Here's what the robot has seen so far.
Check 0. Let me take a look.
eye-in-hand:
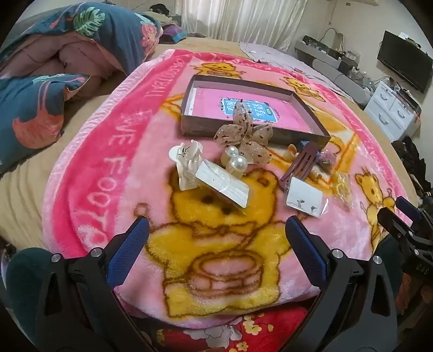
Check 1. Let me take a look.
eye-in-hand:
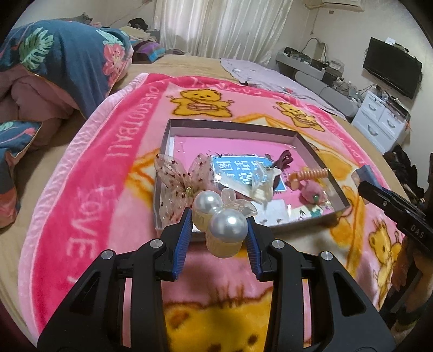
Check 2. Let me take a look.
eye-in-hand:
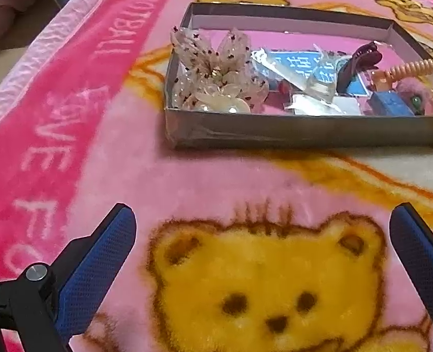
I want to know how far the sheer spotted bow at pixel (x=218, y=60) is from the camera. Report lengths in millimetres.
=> 272 mm
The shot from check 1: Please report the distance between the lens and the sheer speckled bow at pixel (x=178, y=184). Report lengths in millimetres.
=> 205 mm
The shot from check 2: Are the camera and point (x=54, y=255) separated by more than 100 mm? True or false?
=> True
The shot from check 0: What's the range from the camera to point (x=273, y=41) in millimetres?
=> 2047 mm
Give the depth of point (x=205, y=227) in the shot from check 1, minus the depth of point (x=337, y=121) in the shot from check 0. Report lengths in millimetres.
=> -348 mm
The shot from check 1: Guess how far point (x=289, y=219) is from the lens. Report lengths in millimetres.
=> 225 mm
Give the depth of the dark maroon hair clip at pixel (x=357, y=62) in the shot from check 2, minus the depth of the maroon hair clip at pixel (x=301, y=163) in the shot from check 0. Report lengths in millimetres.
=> 63 mm
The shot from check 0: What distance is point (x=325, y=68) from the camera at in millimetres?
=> 1600 mm
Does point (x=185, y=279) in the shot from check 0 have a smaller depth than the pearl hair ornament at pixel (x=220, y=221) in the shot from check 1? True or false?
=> False
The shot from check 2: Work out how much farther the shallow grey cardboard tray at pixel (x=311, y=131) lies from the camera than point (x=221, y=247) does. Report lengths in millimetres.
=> 42 mm
